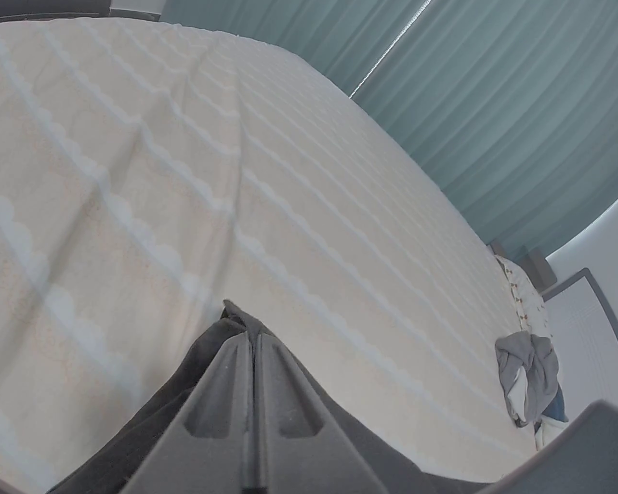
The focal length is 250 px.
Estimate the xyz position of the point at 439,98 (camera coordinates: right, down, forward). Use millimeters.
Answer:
(787, -805, 1233)

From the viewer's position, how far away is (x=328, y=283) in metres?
0.273

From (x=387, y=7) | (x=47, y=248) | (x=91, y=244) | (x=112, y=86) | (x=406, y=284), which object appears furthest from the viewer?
(x=387, y=7)

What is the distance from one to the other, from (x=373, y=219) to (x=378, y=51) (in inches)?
52.89

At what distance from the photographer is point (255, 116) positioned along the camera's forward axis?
36.5 centimetres

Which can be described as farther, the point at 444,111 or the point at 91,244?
the point at 444,111

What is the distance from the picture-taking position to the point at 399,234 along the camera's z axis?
0.468 meters

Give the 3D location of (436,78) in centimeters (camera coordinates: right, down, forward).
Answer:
(76.7, -90.1, 117.3)

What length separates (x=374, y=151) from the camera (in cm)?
69.7

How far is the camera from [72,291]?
0.110 meters

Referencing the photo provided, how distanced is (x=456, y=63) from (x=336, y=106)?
0.968m

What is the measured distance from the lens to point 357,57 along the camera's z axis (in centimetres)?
123.9

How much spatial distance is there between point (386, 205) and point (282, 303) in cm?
36.4

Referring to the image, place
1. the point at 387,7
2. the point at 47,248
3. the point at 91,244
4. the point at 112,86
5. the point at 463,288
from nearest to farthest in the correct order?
the point at 47,248
the point at 91,244
the point at 112,86
the point at 463,288
the point at 387,7

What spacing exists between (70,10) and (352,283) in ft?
7.080

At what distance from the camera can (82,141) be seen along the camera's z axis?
0.488ft

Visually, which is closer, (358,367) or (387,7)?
(358,367)

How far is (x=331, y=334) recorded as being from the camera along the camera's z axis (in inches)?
9.44

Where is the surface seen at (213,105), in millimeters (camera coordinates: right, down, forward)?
(-133, -206, 309)

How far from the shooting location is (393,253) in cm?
41.3

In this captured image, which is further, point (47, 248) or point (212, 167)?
point (212, 167)

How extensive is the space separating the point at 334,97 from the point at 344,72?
0.724 m

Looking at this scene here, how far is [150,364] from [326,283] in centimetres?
18.6
